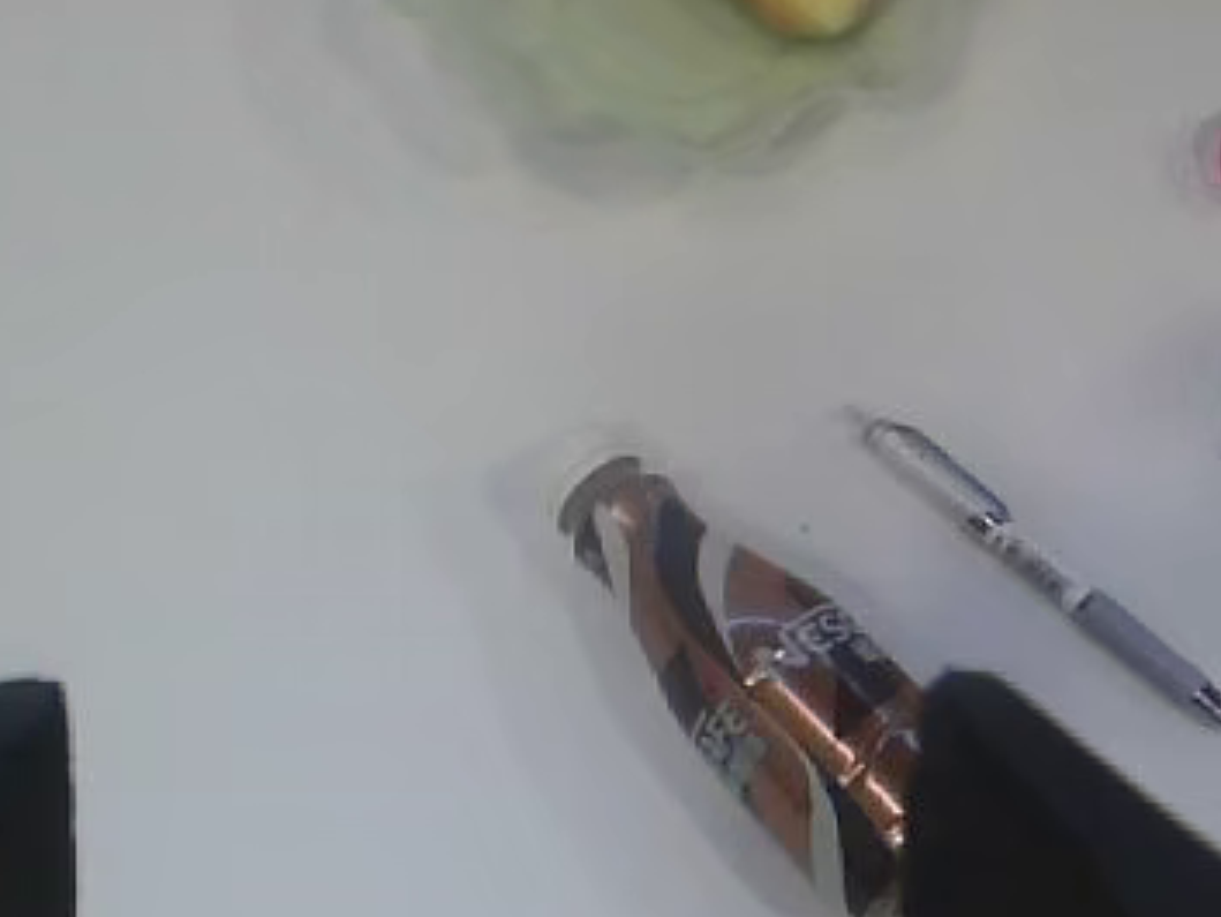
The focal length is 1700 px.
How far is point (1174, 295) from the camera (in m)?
0.569
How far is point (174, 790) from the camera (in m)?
0.520
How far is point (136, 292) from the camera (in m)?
0.617
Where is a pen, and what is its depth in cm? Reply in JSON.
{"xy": [894, 441], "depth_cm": 54.4}
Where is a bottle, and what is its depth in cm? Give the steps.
Location: (773, 679)
Endpoints: (690, 736), (838, 611)
Size in the image = sqrt((838 - 690)^2 + (736 - 611)^2) = 194 px
Real size: about 5.4 cm
Depth = focal length * real size / size in the image = 1700 * 5.4 / 194 = 47.3 cm
